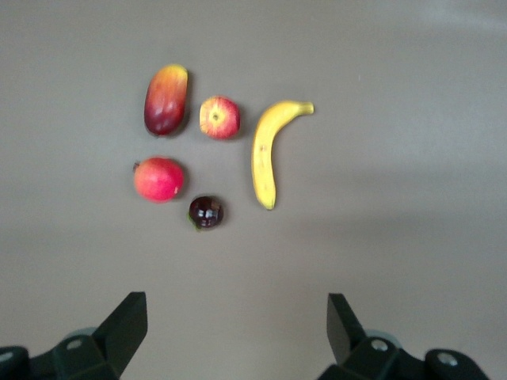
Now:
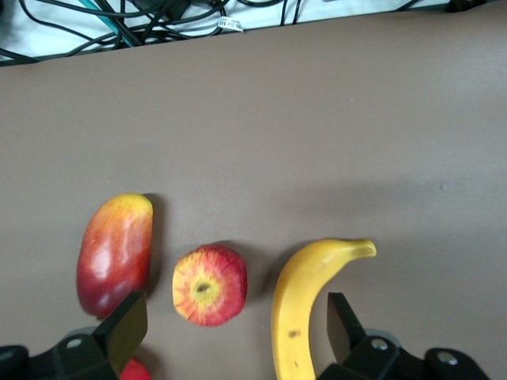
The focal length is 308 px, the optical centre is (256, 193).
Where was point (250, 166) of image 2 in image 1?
[246, 56]
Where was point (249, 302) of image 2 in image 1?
[240, 136]
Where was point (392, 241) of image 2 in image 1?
[325, 108]
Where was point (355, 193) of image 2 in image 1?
[307, 77]
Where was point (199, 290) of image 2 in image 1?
[214, 116]
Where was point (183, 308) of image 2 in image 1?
[204, 126]
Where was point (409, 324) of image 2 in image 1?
[329, 155]
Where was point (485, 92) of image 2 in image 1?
[393, 19]
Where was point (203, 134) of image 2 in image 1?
[219, 33]
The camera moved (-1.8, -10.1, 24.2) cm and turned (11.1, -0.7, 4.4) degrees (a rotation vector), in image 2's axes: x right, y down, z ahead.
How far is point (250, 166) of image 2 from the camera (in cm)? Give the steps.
Same point in image 1: (246, 56)
Lens distortion: small
Corrected for the turn = (246, 56) rotated by (-11.1, 0.7, -4.4) degrees = (243, 123)
Parallax in y = 123 - 166 = -43 px
Pixels from centre = 123 - 193 = -70 px
Depth = (focal length * move down - pixels from centre * move ahead) / parallax = (308 * (-10.1) - (-70) * 24.2) / (-43) = (-3110.8 - (-1694)) / (-43) = -1416.8 / (-43) = 32.9 cm
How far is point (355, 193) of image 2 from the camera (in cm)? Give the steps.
Same point in image 1: (307, 77)
Lens distortion: small
Corrected for the turn = (307, 77) rotated by (-11.1, 0.7, -4.4) degrees = (302, 138)
Parallax in y = 138 - 193 = -55 px
Pixels from centre = 138 - 193 = -55 px
Depth = (focal length * move down - pixels from centre * move ahead) / parallax = (308 * (-10.1) - (-55) * 24.2) / (-55) = (-3110.8 - (-1331)) / (-55) = -1779.8 / (-55) = 32.4 cm
